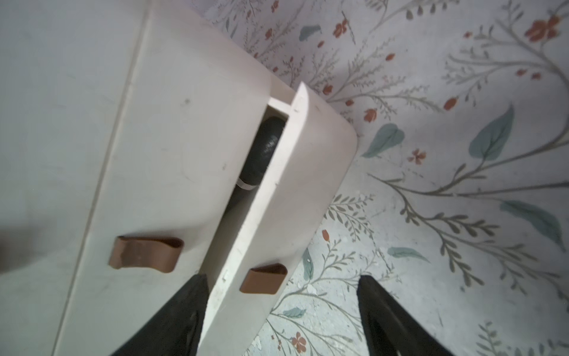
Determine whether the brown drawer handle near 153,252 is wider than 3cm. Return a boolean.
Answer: false
